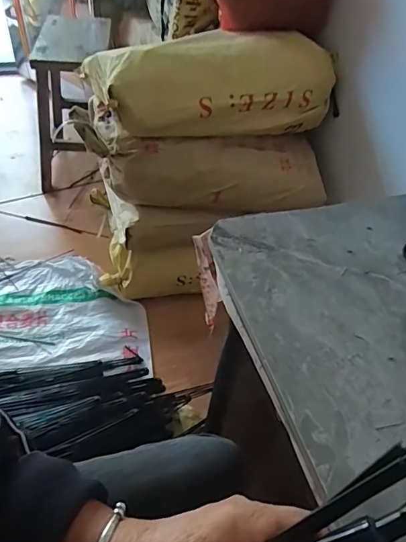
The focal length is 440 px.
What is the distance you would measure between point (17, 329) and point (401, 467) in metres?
1.306

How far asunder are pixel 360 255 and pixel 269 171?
2.705 ft

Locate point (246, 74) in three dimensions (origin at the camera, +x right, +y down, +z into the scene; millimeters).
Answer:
(107, -484, 1092)

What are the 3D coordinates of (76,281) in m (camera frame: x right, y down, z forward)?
(-0.419, 0.036, 1.443)

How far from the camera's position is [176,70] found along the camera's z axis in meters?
1.030

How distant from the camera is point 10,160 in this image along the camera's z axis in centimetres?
209.0

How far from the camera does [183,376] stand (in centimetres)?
125.3

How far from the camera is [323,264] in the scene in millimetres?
469

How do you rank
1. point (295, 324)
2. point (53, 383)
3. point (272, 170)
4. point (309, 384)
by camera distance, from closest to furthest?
point (309, 384) → point (295, 324) → point (53, 383) → point (272, 170)

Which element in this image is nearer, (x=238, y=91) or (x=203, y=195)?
(x=238, y=91)

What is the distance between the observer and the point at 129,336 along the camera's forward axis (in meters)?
1.331

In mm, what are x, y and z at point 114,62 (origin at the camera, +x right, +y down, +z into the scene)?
(-219, -514, 1092)

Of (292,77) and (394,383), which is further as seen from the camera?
(292,77)

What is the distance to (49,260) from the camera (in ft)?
4.973

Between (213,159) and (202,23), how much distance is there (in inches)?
22.19

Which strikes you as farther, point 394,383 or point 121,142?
point 121,142

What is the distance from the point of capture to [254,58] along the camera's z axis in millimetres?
1143

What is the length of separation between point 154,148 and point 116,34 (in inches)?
50.32

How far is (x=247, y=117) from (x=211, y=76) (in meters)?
0.149

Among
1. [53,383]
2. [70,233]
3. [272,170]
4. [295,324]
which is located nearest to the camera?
[295,324]

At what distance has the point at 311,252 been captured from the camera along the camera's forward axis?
0.481 meters

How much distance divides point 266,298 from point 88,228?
1429 mm

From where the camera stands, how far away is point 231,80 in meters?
1.085
